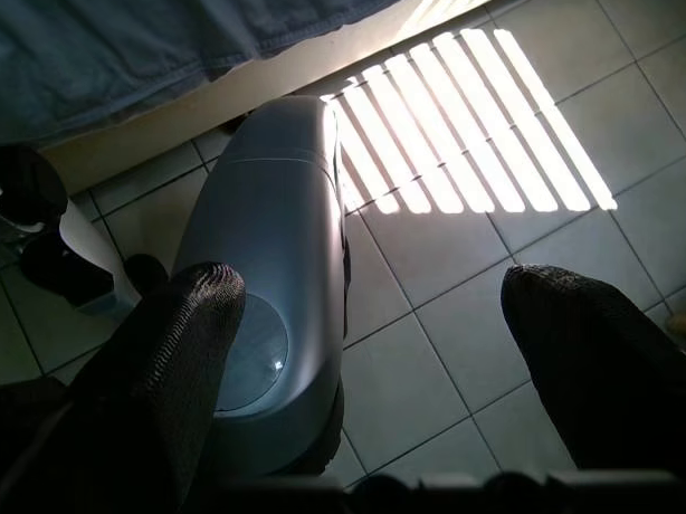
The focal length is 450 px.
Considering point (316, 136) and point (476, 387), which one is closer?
point (316, 136)

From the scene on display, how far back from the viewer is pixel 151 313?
7.4 cm

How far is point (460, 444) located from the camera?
0.72 m

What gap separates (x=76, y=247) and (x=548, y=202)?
2.344 ft

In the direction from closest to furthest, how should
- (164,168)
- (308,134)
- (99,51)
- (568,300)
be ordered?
1. (568,300)
2. (308,134)
3. (99,51)
4. (164,168)

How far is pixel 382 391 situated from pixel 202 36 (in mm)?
565

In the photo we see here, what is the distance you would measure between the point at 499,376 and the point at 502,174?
340mm

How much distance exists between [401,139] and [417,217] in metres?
0.14

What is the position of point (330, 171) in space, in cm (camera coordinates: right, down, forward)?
(-0.7, -4.8, 25.5)

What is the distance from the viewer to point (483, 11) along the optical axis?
817mm

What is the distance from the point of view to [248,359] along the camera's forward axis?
0.15 meters

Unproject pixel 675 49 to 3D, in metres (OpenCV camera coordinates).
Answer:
(0.622, -0.388, 0.849)

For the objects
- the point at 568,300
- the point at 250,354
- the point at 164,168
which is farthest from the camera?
the point at 164,168

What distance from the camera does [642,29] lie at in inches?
33.38

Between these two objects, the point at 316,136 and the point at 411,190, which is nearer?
the point at 316,136

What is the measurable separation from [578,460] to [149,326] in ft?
0.24

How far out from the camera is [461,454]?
72.3cm

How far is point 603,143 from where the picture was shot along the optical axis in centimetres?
81.2

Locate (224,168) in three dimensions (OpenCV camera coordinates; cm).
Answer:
(-6.1, -4.5, 23.2)

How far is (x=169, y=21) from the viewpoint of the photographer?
0.36 metres

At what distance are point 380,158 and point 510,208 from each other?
24.0 cm

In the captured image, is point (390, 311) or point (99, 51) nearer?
point (99, 51)

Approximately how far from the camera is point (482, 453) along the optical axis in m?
0.73
